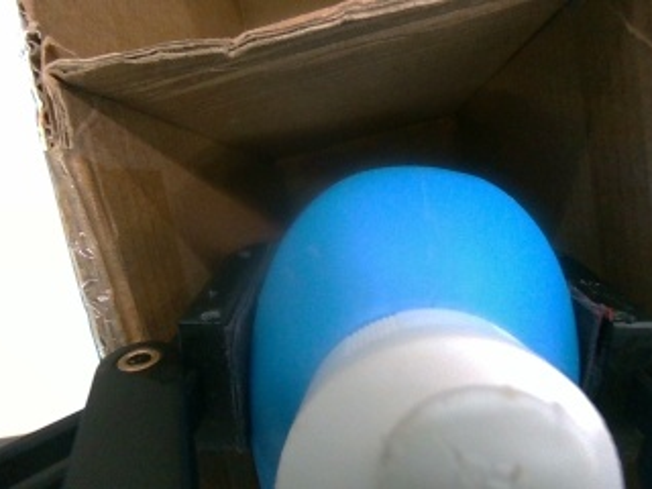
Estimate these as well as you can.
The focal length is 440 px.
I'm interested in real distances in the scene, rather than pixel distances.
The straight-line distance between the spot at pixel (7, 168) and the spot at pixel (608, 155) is 11.7 inches.
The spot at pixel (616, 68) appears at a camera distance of 3.1 inches.
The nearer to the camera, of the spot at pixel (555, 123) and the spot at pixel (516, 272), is the spot at pixel (516, 272).
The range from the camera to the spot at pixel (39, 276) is 10.5 inches.
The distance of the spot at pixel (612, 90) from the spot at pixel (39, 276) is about 11.5 inches.
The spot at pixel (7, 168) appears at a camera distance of 10.3 inches.
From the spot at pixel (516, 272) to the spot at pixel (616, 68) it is 1.7 inches.
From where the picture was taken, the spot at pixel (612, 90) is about 3.2 inches away.
